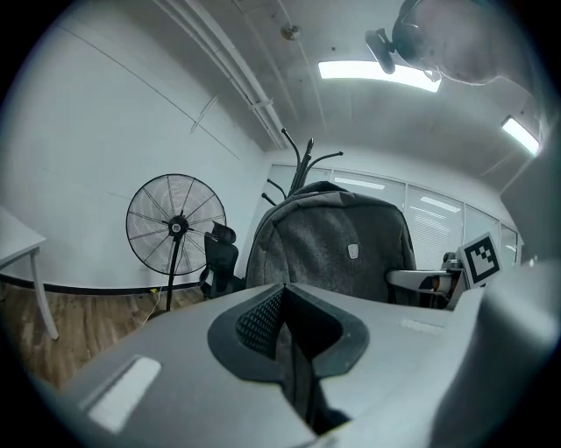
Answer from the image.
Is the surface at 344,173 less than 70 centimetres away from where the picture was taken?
No
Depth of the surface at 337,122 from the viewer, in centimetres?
180.1 centimetres
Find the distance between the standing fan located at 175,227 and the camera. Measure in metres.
0.809 metres
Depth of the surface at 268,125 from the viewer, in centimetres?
167.5 centimetres
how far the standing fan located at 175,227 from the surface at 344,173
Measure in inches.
79.6 inches
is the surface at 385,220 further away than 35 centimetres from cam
No
